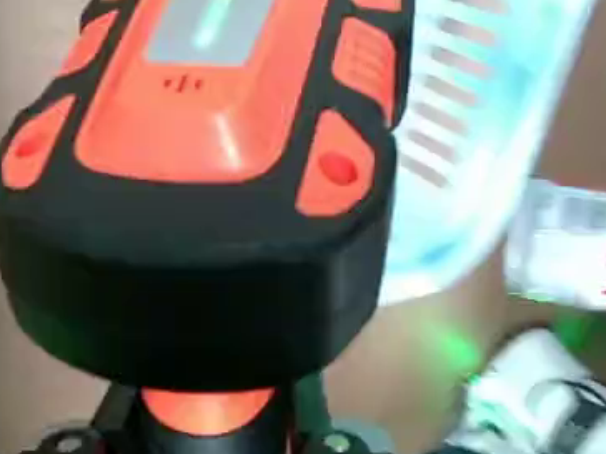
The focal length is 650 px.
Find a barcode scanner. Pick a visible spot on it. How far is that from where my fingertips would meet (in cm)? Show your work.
Where the fingertips would meet: at (223, 391), depth ≈ 15.6 cm
Barcode scanner: at (190, 188), depth ≈ 9.1 cm
Forward = object depth - fingertip depth = 9.1 - 15.6 = -6.5 cm
Right of the fingertips ≈ -0.1 cm
Down from the fingertips ≈ -5.0 cm
Straight-line distance = sqrt(forward^2 + right^2 + down^2) = sqrt((-6.5)^2 + (-0.1)^2 + (-5.0)^2) = 8.2 cm
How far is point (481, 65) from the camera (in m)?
0.383
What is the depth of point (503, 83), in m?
0.372
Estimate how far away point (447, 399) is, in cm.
86.4
